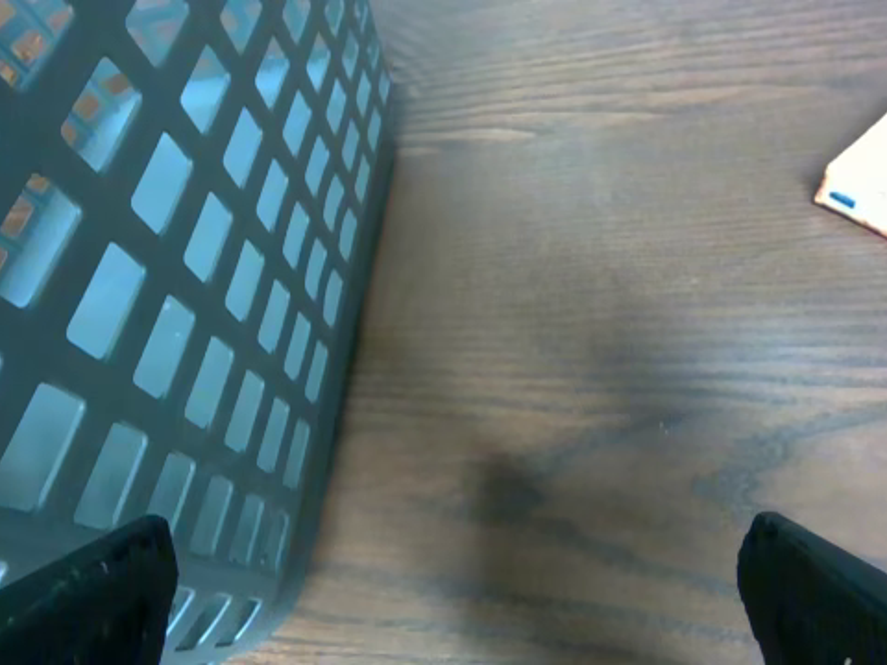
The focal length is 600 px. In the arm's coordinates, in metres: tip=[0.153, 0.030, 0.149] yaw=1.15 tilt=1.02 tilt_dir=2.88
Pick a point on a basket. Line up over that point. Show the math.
Basket: at (126, 159)
Going straight down, the gripper lands at: (553, 631)
Error right in the picture ≈ -0.074 m
Error up in the picture ≈ 0.084 m
Picture right, in the arm's axes = (cos(yaw), sin(yaw)) = (cos(1.15), sin(1.15)) = (0.408, 0.913)
Picture up, in the arm's axes = (-sin(yaw), cos(yaw)) = (-0.913, 0.408)
Move = error right × picture right + error up × picture up = -0.074 × (0.408, 0.913) + 0.084 × (-0.913, 0.408) = (-0.107, -0.033) m
Goal = tip + move = (0.153, 0.030) + (-0.107, -0.033) = (0.046, -0.003) m
Length of the move = √((-0.107)² + (-0.033)²) = 0.112 m
Lined up already (within 0.02 m)? 0.112 ≥ 0.02, so no
